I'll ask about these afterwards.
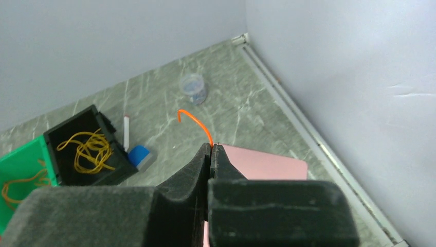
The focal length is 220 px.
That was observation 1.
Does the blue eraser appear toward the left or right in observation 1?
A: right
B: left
B
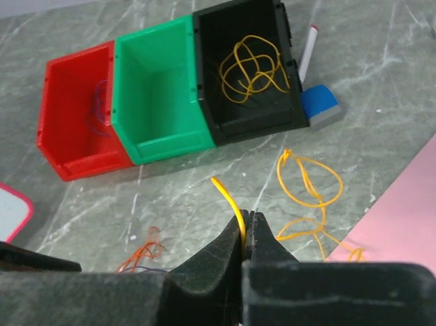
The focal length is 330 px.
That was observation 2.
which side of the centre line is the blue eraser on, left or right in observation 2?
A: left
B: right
B
